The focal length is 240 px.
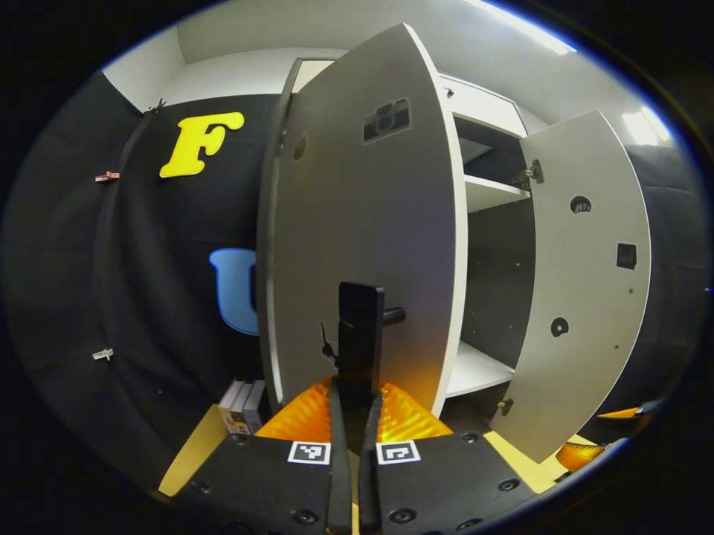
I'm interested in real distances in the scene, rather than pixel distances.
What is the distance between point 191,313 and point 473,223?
0.90 meters

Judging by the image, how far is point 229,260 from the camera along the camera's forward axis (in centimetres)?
64.0

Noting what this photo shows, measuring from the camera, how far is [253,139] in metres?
0.64

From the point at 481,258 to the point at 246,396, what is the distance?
74.9 cm

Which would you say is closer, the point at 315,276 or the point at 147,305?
the point at 315,276

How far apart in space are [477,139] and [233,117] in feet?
2.60

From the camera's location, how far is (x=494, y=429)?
39.4 centimetres

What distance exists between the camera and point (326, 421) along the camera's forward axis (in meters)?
0.08

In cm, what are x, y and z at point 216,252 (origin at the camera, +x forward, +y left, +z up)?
(62.4, 42.2, 5.4)

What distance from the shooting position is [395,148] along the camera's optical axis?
139mm

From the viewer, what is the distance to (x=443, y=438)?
5.8 cm

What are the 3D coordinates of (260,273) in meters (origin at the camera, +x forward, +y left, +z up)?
(0.315, 0.135, -0.009)

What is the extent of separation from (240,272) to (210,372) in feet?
1.32

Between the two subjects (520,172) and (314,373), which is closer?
(314,373)

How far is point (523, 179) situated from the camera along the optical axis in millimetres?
398

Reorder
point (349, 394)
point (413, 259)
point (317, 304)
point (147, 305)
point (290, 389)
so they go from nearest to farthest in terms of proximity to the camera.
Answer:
point (349, 394) → point (413, 259) → point (317, 304) → point (290, 389) → point (147, 305)

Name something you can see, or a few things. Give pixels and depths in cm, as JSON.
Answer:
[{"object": "black cloth wall", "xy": [158, 282], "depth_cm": 53.9}, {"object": "black upright handle", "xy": [360, 319], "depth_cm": 10.5}]

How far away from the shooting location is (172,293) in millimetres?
562
